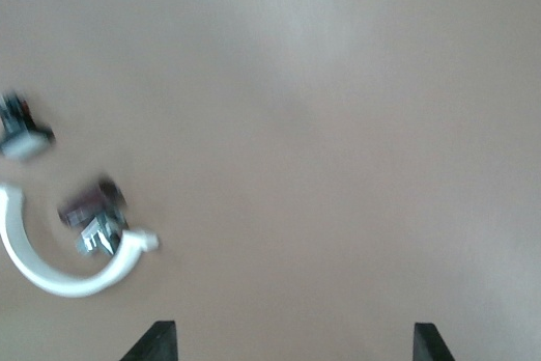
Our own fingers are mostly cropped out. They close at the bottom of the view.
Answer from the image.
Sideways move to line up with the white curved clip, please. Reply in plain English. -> 18.2 centimeters left, roughly.
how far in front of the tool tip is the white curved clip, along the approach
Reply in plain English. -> Roughly 25.7 centimeters.
